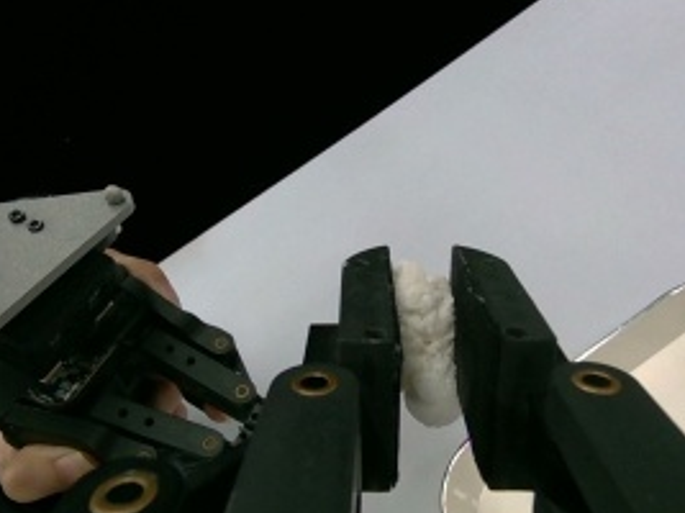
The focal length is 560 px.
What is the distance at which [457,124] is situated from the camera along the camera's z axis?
420 mm

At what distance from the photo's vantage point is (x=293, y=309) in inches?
14.26

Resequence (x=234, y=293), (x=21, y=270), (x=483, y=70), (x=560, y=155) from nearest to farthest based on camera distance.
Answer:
(x=21, y=270) < (x=560, y=155) < (x=234, y=293) < (x=483, y=70)

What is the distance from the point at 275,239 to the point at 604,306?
0.843 feet

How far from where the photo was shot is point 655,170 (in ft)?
0.937

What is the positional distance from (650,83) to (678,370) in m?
0.211

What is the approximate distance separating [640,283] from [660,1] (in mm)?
270

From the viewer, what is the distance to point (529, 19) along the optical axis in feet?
1.592

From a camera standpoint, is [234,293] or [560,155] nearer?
[560,155]

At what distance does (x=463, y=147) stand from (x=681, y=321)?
21.3cm

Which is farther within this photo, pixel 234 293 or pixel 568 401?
pixel 234 293

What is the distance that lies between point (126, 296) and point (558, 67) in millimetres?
341

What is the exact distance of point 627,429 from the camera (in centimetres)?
5.9

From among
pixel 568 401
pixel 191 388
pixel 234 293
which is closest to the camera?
pixel 568 401

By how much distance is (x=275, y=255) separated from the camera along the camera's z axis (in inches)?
16.51

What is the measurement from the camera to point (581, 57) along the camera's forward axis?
398mm

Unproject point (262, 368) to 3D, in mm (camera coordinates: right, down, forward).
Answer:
(-47, 67, 336)

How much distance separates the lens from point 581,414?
6.2 cm

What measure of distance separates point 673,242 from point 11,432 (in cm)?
28.1

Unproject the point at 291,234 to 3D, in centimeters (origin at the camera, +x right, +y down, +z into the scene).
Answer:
(-3.8, -1.7, 43.0)

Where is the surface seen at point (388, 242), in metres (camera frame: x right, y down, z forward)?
(0.030, -0.009, 0.361)

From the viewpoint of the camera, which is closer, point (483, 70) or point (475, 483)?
point (475, 483)

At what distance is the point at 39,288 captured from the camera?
7.15 inches
